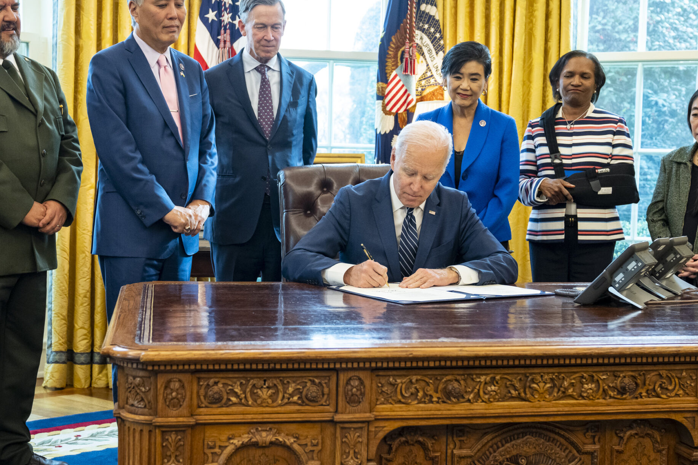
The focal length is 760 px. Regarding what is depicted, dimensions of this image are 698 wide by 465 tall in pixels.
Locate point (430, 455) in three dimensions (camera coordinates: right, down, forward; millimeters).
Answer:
(152, 418, 1448)

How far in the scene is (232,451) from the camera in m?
1.30

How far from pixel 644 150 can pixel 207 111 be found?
2.94 meters

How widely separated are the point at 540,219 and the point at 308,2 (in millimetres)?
2155

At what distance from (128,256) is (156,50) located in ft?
2.37

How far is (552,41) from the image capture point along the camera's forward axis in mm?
4311

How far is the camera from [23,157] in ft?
7.47

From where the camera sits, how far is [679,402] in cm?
149

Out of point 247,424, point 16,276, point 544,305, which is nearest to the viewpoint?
point 247,424

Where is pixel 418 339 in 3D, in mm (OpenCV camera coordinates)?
(124, 194, 1387)

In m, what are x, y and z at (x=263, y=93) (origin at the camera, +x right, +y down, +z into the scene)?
(-0.33, -0.54, 2.91)

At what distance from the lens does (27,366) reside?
241cm

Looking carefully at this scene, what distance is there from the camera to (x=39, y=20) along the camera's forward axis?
3930 millimetres

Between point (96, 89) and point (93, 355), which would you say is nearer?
point (96, 89)

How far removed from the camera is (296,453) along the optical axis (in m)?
1.33

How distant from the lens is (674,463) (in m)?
1.55

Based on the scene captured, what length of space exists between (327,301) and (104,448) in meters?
1.47

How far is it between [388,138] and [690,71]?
1.85 m

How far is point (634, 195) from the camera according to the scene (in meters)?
3.01

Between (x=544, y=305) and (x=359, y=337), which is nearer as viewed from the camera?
(x=359, y=337)

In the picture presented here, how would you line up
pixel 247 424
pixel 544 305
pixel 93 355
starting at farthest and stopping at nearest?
1. pixel 93 355
2. pixel 544 305
3. pixel 247 424

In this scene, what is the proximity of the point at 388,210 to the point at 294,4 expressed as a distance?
2.63 m

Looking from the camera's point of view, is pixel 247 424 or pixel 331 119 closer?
pixel 247 424
